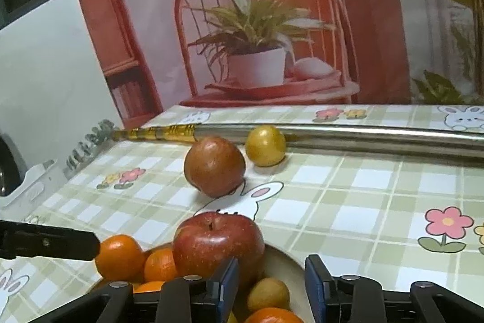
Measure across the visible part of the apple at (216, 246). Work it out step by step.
True size ≈ 6.0 cm
Opposite edges: (173, 238), (263, 256)
Size in the image = √((263 - 173)² + (256 - 238)²) = 92 px
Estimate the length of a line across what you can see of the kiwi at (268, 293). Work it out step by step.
True size ≈ 2.6 cm
Opposite edges: (248, 296), (289, 292)
Size in the image = √((289 - 248)² + (296 - 292)²) = 41 px
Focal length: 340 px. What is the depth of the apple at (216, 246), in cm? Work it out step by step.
Distance = focal length · true size / size in the image = 340 · 6.0 / 92 = 22.2 cm
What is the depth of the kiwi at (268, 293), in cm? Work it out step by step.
Distance = focal length · true size / size in the image = 340 · 2.6 / 41 = 21.6 cm
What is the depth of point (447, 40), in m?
0.539
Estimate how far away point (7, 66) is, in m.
1.093
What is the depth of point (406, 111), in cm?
43.8
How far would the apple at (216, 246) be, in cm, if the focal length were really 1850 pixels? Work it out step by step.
Distance = focal length · true size / size in the image = 1850 · 6.0 / 92 = 120.7 cm
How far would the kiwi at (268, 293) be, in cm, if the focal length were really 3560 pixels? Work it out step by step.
Distance = focal length · true size / size in the image = 3560 · 2.6 / 41 = 225.8 cm
